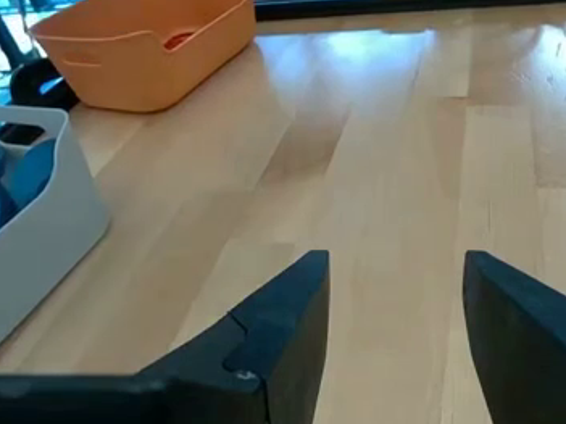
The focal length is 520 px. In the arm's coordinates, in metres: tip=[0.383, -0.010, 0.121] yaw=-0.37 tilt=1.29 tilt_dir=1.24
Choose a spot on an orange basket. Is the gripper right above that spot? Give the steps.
Orange basket: at (144, 39)
Where the gripper would land: below the image
Gap right in the image: about -0.186 m
Gap up in the image: about 0.332 m
Image right, in the arm's axes = (cos(yaw), sin(yaw)) = (cos(-0.37), sin(-0.37)) = (0.932, -0.362)
Image up, in the arm's axes = (-sin(yaw), cos(yaw)) = (0.362, 0.932)
Move = gap right * image right + gap up * image up = -0.186 * (0.932, -0.362) + 0.332 * (0.362, 0.932) = (-0.053, 0.377) m
Goal = tip + move = (0.383, -0.010) + (-0.053, 0.377) = (0.330, 0.367) m
Distance to move = sqrt((-0.053)^2 + 0.377^2) = 0.381 m
Lined up (within 0.02 m)? 0.381 >= 0.02, so no
